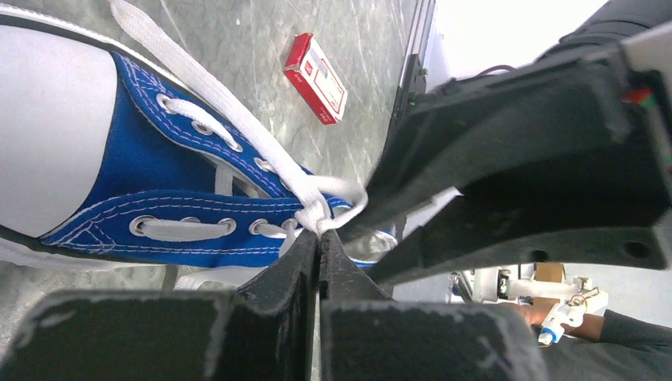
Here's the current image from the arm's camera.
please estimate depth for the packet located at (317,78)
Answer: 277 mm
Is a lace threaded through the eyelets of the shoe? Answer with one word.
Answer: Yes
Checking: how far is the spot at pixel (395,112) from the packet located at (317,78)?
Answer: 222 mm
Tell me how far it is between the spot at pixel (629,177) and the spot at pixel (602,35).
Answer: 66 mm
How far is it from the spot at pixel (36,28) over to the spot at pixel (192,348)?
Answer: 126 mm
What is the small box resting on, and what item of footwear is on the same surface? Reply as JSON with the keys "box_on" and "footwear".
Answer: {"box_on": "table", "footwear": "shoe"}
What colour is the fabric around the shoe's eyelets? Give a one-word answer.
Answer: Blue
